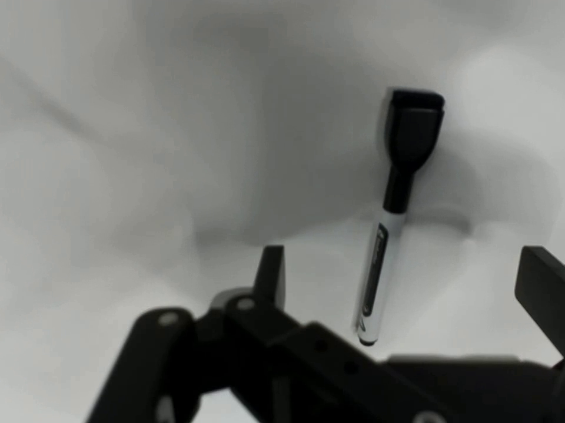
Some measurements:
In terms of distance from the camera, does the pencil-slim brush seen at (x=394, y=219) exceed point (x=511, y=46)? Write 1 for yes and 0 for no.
1
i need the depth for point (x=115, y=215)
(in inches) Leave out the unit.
7.1
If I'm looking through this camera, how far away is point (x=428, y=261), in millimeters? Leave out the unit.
192
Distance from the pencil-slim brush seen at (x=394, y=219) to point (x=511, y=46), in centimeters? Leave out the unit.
7.6
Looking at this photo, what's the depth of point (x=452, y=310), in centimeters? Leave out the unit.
20.8
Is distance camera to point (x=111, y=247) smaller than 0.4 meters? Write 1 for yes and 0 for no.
1
